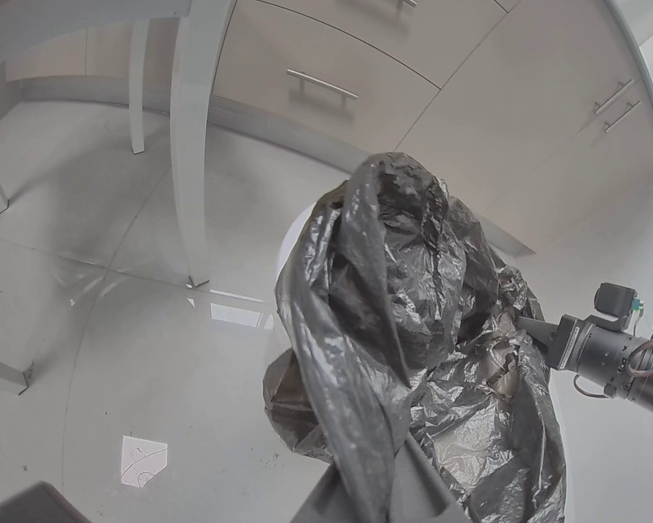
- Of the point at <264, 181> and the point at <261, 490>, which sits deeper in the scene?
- the point at <264, 181>
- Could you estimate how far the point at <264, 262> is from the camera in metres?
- 0.456 metres
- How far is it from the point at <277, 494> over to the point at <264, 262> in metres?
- 0.372 metres
